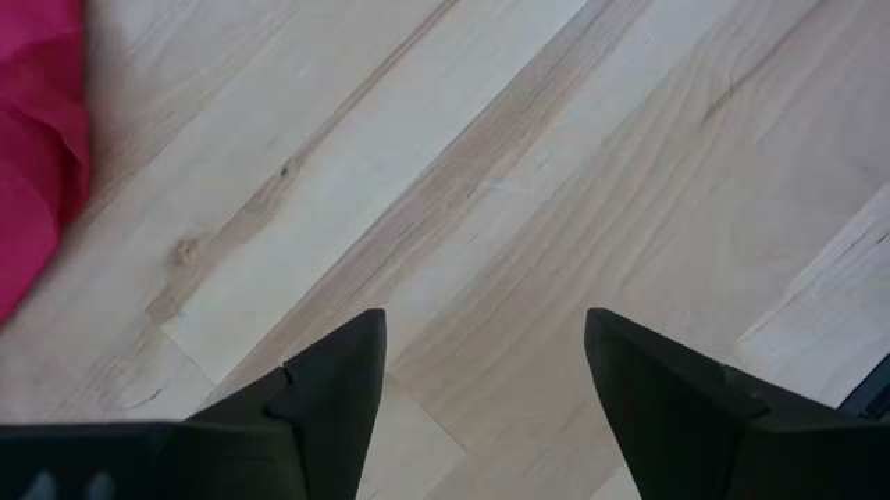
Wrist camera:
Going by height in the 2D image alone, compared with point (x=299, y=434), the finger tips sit higher.
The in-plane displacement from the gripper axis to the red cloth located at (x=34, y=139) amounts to 0.176 m left and 0.038 m up.
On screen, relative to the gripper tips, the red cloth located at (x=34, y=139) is higher.
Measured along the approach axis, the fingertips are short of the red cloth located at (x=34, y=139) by 0.085 m.
